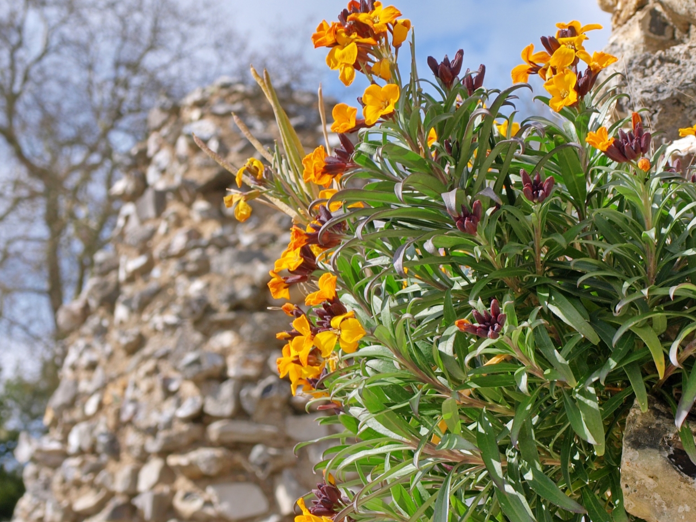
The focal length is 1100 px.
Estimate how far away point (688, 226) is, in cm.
69.1
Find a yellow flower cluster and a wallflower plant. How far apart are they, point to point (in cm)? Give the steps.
Yellow flower cluster: pixel (563, 63), depth: about 72.4 cm
Wallflower plant: pixel (516, 315), depth: about 70.2 cm
Difference in the image plane: about 16.9 cm
Depth difference = 72.4 - 70.2 = 2.2 cm
Straight-line distance = sqrt(difference in the image plane^2 + depth difference^2) = sqrt(16.9^2 + 2.2^2) = 17.0 cm
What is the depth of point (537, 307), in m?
0.723
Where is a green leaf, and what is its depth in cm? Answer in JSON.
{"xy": [692, 387], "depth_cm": 65.8}
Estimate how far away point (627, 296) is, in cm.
67.5
